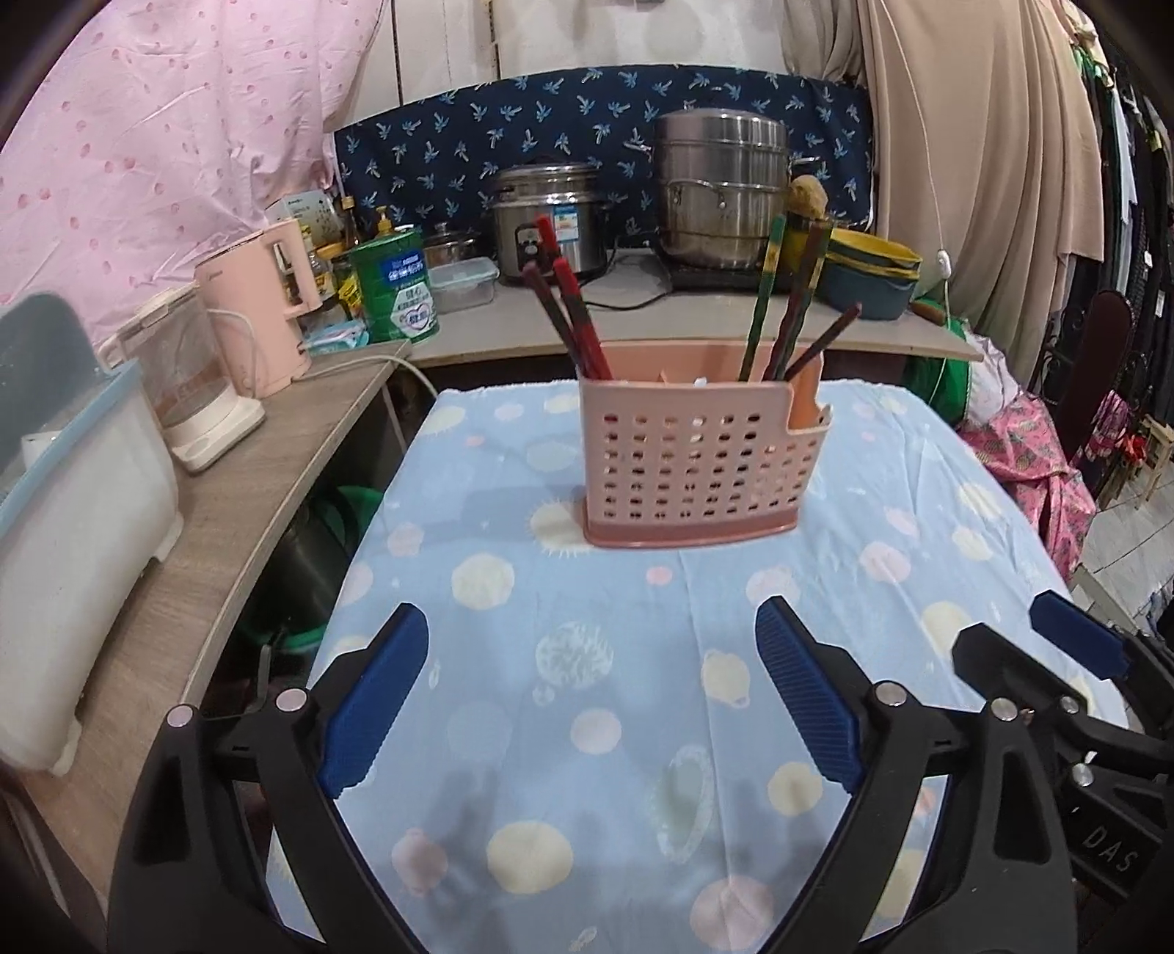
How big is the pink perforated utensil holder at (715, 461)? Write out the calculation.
Physical size ~ 15.9 cm
Edges: (703, 340), (709, 543)
Apparent size = sqrt((709 - 703)**2 + (543 - 340)**2) = 203 px
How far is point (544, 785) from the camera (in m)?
0.21
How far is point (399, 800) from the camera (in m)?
0.20
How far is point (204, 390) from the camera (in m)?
0.46
